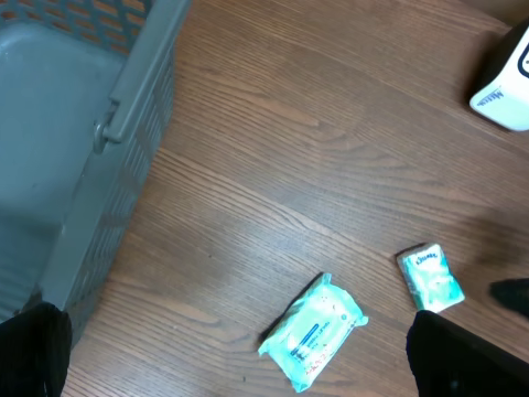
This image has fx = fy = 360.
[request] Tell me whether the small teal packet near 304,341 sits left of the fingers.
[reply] No.
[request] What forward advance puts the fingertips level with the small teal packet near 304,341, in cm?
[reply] 23.2 cm in the pointing direction.
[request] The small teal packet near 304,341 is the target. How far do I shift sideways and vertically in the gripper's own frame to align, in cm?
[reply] The gripper should go 8.0 cm right and 26.1 cm down.
